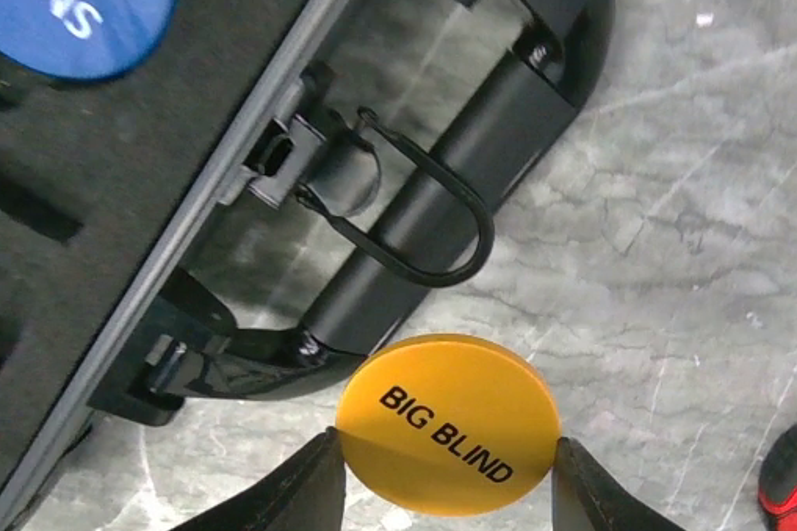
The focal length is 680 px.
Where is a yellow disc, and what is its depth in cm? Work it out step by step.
Location: (445, 409)
Edges: (337, 424), (559, 424)
Span in pixels = 559 - 337 = 222 px
Physical span ≈ 4.7 cm
Distance = focal length · physical span / span in pixels = 680 · 4.7 / 222 = 14.4 cm
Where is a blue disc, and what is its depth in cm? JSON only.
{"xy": [77, 33], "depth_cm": 13.6}
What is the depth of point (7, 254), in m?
0.141
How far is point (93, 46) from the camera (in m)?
0.137
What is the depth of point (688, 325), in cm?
21.1
